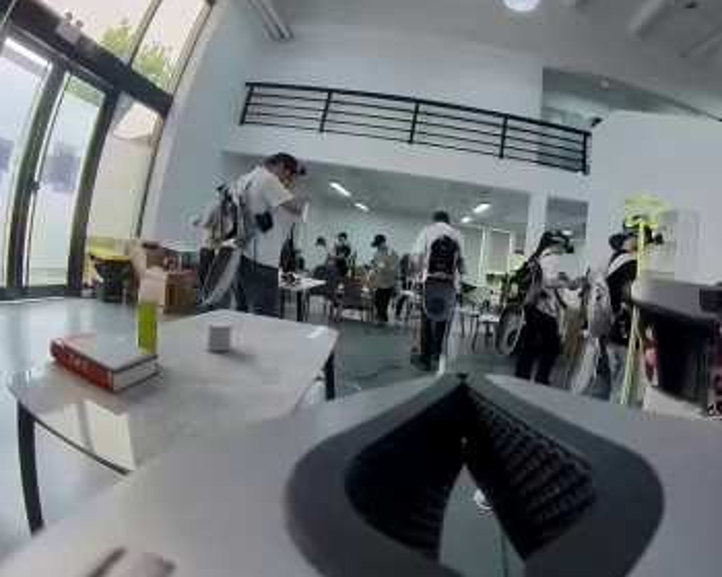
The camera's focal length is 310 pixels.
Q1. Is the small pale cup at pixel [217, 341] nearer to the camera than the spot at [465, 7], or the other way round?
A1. the small pale cup at pixel [217, 341]

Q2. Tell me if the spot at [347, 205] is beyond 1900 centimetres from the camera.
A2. no

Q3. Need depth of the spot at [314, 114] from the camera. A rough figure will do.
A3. 476 centimetres

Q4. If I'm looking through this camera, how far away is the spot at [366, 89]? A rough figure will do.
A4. 449 centimetres

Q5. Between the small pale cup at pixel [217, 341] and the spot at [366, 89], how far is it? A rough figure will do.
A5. 480 centimetres

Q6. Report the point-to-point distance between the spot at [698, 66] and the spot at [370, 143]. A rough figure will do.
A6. 718 centimetres

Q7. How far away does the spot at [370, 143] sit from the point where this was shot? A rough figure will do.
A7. 447 centimetres

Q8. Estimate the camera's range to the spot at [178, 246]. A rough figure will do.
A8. 429 centimetres

